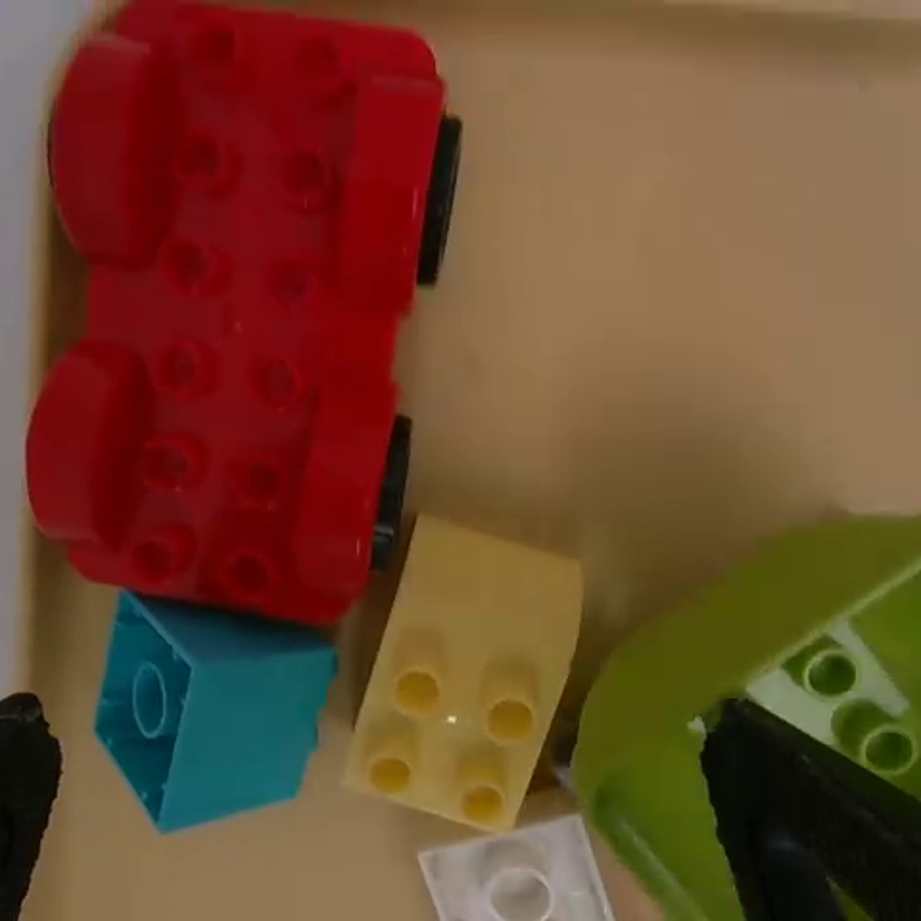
Is the pale yellow block at (x=482, y=628) still farther away than 6 centimetres along the line the tool tip is pointing? Answer yes or no.
No.

How far is the blue block at (x=213, y=695) from the end effector fingertips? Roughly is fine. Write numbers in words.
Four centimetres.

To grab the pale yellow block at (x=482, y=628), do I steer left or right?
Right.

